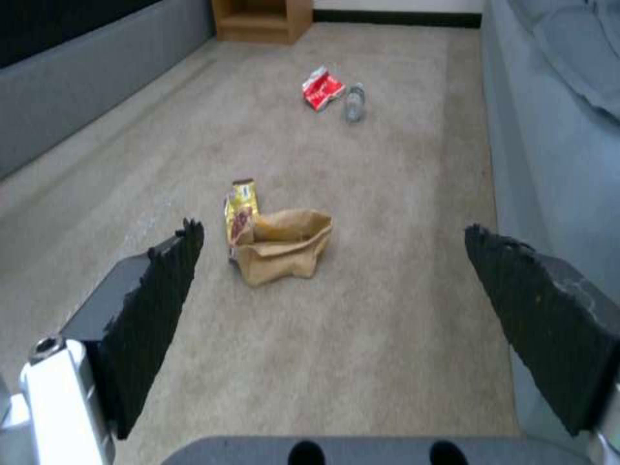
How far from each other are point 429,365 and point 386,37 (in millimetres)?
1306

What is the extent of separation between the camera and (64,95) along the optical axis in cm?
97.1

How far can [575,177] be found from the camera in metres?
0.282

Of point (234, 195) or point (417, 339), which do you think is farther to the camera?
point (234, 195)

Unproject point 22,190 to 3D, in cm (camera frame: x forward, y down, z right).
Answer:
(82.9, -8.8, -76.5)

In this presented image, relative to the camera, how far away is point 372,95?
107.7 cm

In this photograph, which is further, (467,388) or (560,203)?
(467,388)

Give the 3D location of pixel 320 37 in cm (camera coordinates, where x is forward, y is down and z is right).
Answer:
(151.6, -71.6, 4.8)

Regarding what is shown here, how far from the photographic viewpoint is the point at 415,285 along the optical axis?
1.849 ft

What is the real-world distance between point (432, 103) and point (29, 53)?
3.959ft

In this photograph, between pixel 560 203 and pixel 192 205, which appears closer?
pixel 560 203

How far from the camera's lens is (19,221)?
74.2cm

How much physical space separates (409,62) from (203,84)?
818mm

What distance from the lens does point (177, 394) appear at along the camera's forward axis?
0.463 metres

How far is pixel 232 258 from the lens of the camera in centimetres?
61.1

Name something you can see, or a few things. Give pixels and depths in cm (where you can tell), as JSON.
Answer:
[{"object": "red-and-white packet", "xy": [321, 88], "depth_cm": 106.7}, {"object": "crumpled brown paper bag", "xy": [283, 245], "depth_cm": 58.4}, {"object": "gold-brown snack wrapper", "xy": [240, 210], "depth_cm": 69.6}, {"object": "small clear bottle", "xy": [354, 103]}]

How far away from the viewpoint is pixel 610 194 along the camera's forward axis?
244 millimetres

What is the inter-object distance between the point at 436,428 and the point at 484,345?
138 millimetres
